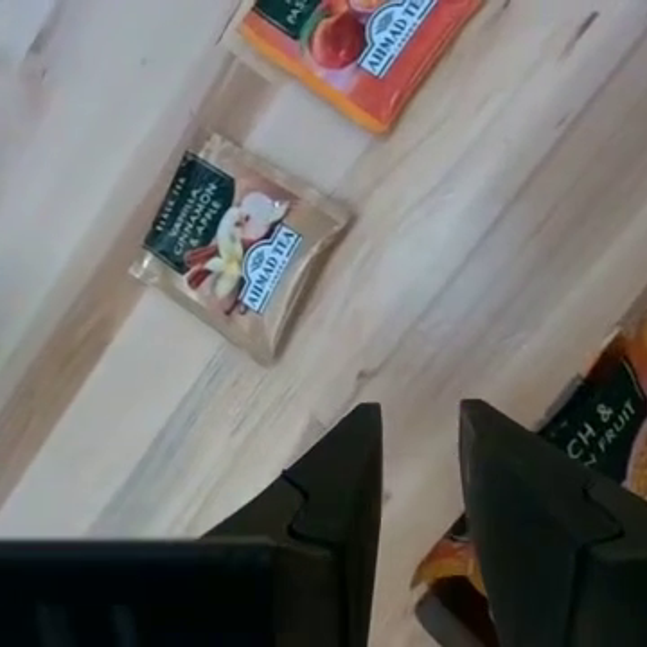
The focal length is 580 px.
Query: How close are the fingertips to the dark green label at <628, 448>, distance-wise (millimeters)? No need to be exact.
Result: 44mm
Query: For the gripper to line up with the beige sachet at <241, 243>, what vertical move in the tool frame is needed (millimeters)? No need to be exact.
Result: Up by 11mm
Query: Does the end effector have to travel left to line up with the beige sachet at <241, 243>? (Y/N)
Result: Y
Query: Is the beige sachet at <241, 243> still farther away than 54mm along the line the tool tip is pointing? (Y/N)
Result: Y
